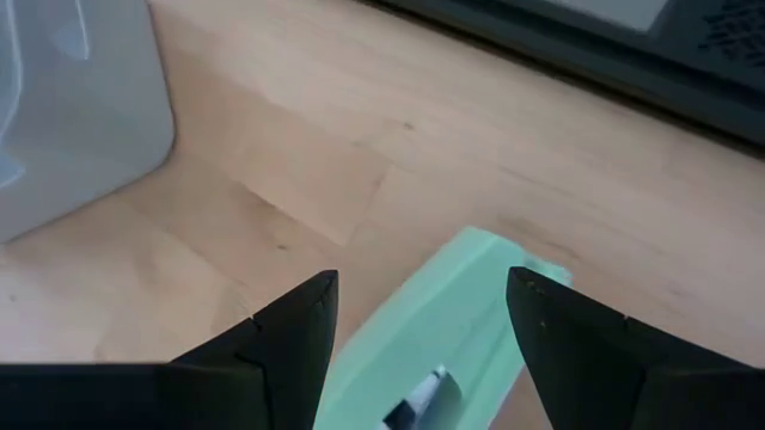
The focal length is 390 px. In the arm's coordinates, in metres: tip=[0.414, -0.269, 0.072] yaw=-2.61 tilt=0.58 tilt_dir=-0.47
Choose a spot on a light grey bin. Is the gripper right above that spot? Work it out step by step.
Light grey bin: at (86, 115)
Going straight down, the gripper lands at: (441, 279)
Gap right in the image ≈ -0.156 m
Gap up in the image ≈ 0.071 m
Image right, in the arm's axes = (cos(yaw), sin(yaw)) = (cos(-2.61), sin(-2.61)) = (-0.862, -0.507)
Image up, in the arm's axes = (-sin(yaw), cos(yaw)) = (0.507, -0.862)
Move = gap right × image right + gap up × image up = -0.156 × (-0.862, -0.507) + 0.071 × (0.507, -0.862) = (0.170, 0.018) m
Goal = tip + move = (0.414, -0.269) + (0.170, 0.018) = (0.584, -0.251) m
Length of the move = √(0.170² + 0.018²) = 0.171 m
Lined up (within 0.02 m)? 0.171 ≥ 0.02, so no
